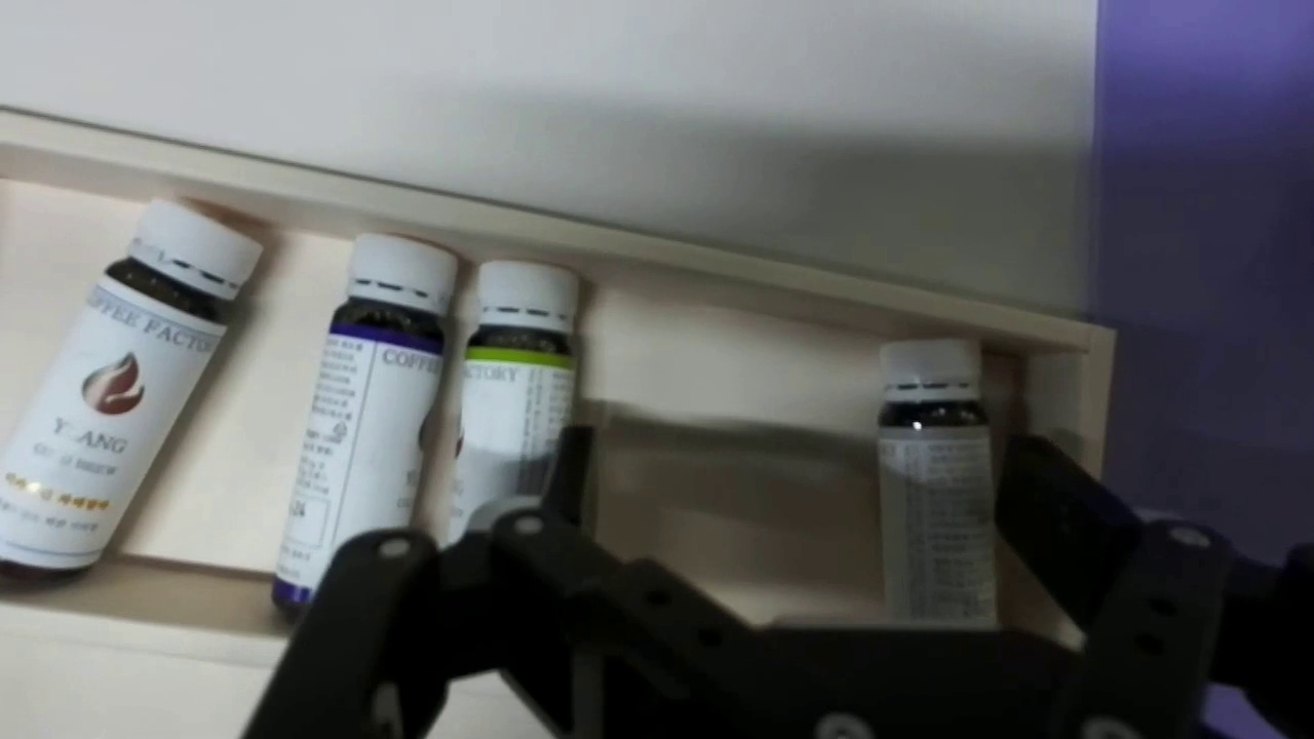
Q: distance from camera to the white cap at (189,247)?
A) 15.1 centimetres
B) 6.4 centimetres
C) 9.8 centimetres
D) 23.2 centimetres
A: A) 15.1 centimetres
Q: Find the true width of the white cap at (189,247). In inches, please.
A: 0.5 inches
